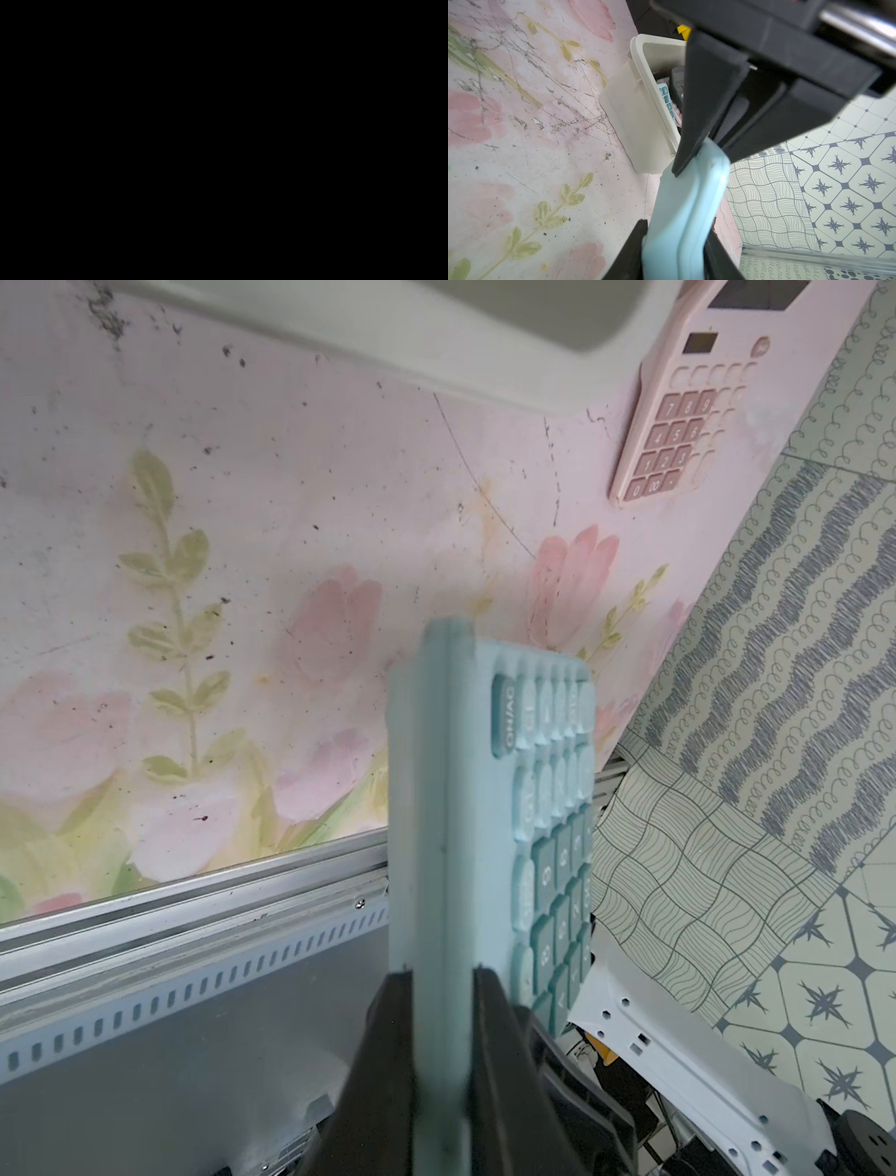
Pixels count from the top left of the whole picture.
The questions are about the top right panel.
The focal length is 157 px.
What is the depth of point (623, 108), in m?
0.262
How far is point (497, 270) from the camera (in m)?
0.160
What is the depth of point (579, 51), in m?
0.297
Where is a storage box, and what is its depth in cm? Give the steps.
Position in the image: (640, 114)
Opposite edges: (636, 171), (644, 34)
Size in pixels = sqrt((644 - 636)^2 + (171 - 34)^2) = 137 px
True size: about 22.2 cm
Depth = focal length * true size / size in pixels = 157 * 22.2 / 137 = 25.4 cm
